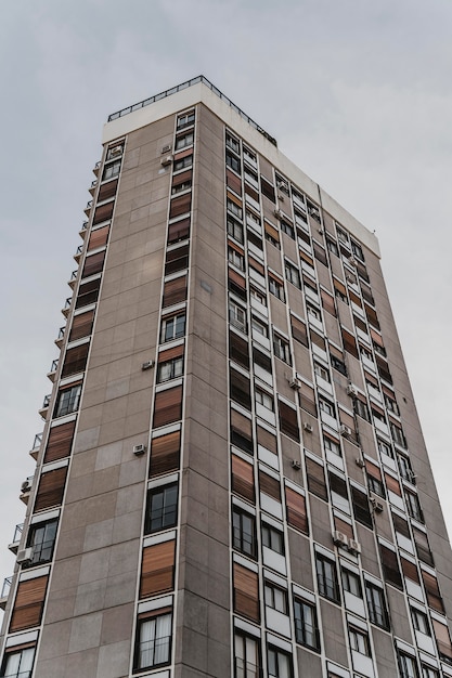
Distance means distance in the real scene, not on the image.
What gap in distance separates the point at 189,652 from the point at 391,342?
3516 centimetres

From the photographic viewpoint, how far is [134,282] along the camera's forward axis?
45000 millimetres

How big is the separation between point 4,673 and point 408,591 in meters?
20.0

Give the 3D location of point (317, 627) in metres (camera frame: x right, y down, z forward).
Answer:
(3.71, 11.76, 35.62)

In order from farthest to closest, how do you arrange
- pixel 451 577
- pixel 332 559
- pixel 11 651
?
pixel 451 577 → pixel 332 559 → pixel 11 651

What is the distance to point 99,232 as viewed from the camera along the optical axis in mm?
50281

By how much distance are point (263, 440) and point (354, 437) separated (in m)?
9.65

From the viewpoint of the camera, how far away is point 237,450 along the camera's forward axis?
1490 inches

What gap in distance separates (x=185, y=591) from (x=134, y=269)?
20.1 metres

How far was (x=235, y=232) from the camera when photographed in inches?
1976

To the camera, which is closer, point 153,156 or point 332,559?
point 332,559

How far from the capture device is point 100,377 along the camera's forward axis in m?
40.8

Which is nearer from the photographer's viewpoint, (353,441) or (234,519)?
(234,519)

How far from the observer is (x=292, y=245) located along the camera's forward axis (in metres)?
55.9

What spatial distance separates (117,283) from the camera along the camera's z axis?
45.6 metres

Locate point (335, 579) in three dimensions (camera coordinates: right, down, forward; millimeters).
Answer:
(4816, 10611, 38500)

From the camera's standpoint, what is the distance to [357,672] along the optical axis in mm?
36188

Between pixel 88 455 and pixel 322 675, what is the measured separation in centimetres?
1309

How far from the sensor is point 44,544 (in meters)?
35.3

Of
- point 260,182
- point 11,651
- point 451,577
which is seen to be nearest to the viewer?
point 11,651

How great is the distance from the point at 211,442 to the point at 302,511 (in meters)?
6.06

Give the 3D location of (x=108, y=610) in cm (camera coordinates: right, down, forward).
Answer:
(-420, 974, 3139)

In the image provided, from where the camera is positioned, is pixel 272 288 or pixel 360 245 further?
pixel 360 245
